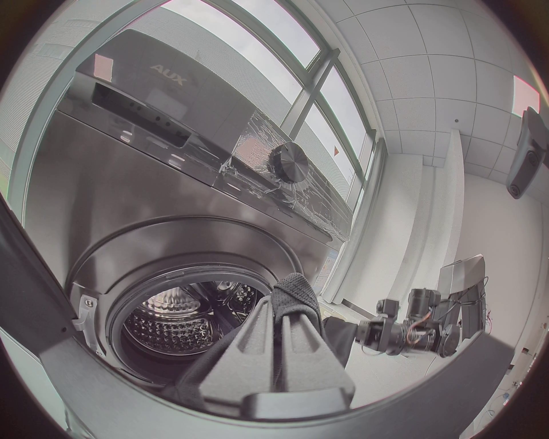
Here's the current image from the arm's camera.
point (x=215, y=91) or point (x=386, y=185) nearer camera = Point (x=215, y=91).
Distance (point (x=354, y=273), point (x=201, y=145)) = 99.6 inches.
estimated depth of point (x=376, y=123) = 72.4 inches.
